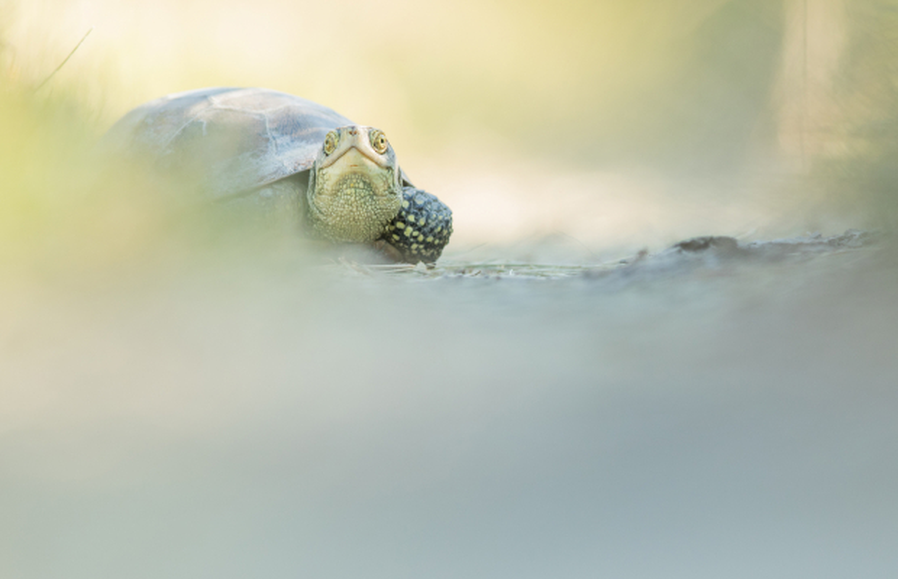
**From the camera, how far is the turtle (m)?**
Approximately 0.399 m.

